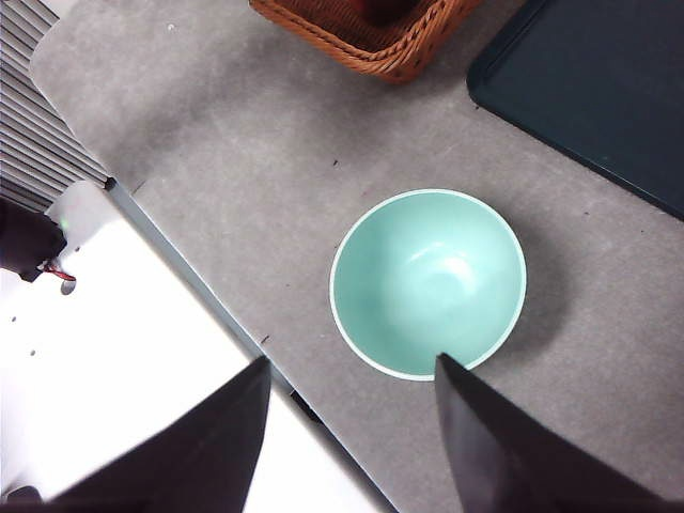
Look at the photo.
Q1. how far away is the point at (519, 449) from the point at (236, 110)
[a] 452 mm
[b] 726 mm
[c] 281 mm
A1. a

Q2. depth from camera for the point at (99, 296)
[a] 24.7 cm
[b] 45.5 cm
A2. b

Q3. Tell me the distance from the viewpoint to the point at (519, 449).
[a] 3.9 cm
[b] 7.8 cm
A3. b

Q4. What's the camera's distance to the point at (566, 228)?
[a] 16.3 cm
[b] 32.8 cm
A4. b

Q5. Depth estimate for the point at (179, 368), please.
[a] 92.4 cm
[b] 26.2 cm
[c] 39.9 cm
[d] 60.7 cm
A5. c

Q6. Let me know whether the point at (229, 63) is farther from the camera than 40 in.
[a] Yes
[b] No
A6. b

